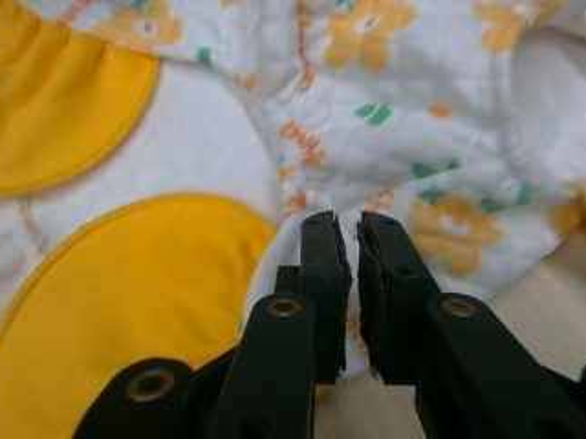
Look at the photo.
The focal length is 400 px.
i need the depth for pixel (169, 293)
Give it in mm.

128 mm

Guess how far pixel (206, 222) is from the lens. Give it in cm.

12.4 cm

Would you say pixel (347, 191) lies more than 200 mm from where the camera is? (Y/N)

N

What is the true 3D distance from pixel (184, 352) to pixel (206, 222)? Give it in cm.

3.9 cm

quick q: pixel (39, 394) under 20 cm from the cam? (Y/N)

Y

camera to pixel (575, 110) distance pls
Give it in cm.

12.7 cm

